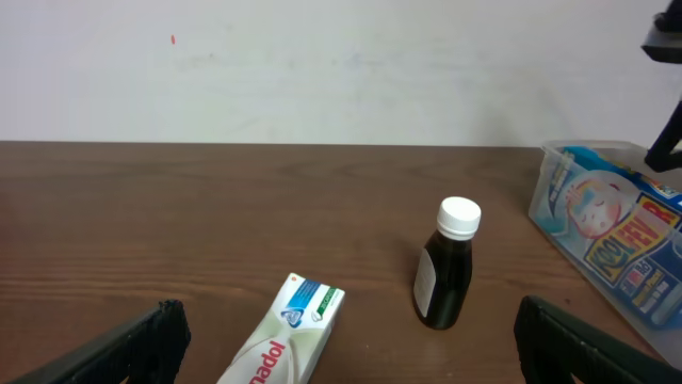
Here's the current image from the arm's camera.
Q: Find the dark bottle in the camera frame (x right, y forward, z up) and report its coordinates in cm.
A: (7.8, 26.5, -5.6)
